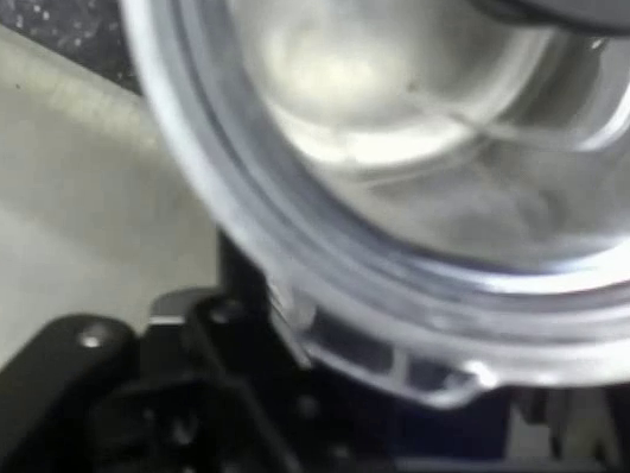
distance camera to the point at (18, 385): 11cm
distance camera to the point at (236, 437): 10cm
distance camera to the point at (568, 351): 10cm
distance camera to the point at (593, 287): 11cm
